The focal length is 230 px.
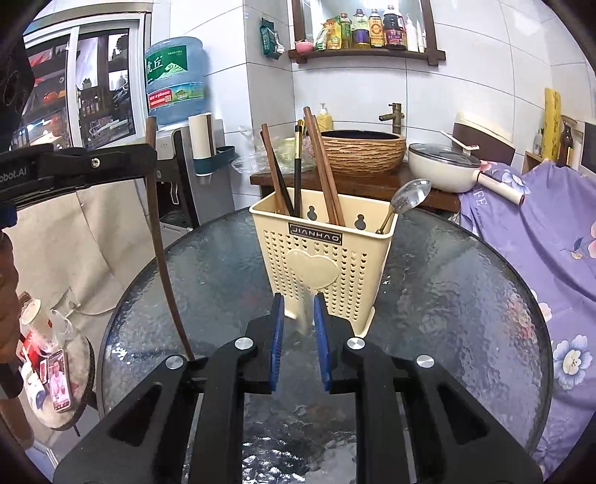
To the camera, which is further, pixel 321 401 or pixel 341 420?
pixel 321 401

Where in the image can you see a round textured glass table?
[465,298]

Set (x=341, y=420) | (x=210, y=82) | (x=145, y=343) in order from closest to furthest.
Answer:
1. (x=341, y=420)
2. (x=145, y=343)
3. (x=210, y=82)

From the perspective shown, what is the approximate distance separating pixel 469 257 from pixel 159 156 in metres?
1.032

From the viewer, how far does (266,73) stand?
0.818m

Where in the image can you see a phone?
(56, 376)

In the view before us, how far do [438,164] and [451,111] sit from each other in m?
0.511

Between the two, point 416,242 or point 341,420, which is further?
point 416,242

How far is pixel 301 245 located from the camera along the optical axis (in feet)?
0.723

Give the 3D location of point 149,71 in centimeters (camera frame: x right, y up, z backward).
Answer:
(-59.1, 67.8, -58.1)

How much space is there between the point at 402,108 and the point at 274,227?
3.440 ft

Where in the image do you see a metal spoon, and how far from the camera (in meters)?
(409,194), 0.197 meters

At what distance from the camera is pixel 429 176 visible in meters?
0.637

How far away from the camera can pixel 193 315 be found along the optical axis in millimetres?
310

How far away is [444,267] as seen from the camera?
35.5 cm

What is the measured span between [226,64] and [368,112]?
705mm

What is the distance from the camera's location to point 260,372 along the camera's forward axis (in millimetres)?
67

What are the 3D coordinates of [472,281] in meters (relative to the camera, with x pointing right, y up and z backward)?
(0.311, -0.073, -0.314)

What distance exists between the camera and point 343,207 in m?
0.251

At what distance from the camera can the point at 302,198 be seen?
0.894ft

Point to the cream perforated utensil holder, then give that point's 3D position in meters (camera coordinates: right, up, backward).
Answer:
(324, 256), at (0.025, -0.015, -0.213)
